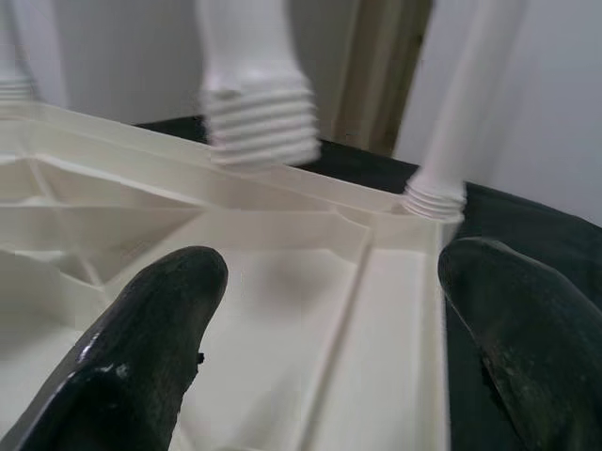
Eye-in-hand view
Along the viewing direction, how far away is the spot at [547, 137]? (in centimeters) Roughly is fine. 40 centimeters.
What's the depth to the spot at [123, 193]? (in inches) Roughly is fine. 11 inches.
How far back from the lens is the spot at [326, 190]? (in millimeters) 286 millimeters.
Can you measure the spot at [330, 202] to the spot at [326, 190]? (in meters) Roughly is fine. 0.01 meters.
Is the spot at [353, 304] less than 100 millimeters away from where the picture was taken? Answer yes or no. No.
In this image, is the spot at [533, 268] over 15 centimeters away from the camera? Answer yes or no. No.
